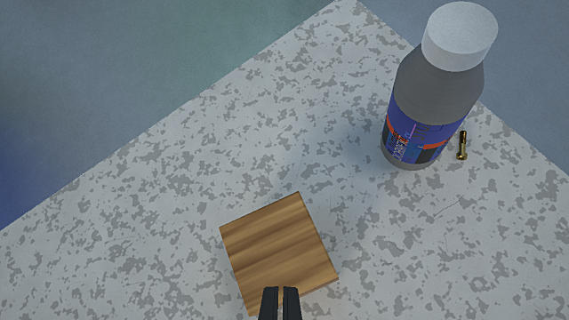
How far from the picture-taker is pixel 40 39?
5.438 feet

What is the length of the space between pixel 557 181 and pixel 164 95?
139.0 centimetres

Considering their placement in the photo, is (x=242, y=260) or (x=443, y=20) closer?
(x=443, y=20)

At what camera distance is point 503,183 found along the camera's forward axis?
255mm

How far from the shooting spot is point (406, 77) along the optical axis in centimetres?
18.7

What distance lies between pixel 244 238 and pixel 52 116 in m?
1.61

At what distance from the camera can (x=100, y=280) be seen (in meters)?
0.28

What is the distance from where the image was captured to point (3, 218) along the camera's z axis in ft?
4.35

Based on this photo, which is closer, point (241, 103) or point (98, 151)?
point (241, 103)

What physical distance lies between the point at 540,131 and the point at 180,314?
1.28m

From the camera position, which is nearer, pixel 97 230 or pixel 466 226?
pixel 466 226

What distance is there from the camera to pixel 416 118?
198mm

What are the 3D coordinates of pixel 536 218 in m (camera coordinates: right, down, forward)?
(0.178, 0.041, 0.243)

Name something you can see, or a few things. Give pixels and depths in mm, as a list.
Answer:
- bolt (462,147): 263 mm
- cube (276,252): 207 mm
- bottle (437,84): 174 mm

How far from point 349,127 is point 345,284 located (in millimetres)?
125

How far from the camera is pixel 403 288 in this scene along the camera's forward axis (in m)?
0.24

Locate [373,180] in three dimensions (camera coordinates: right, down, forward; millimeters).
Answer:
(70, 16, 271)

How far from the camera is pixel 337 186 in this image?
0.27 meters
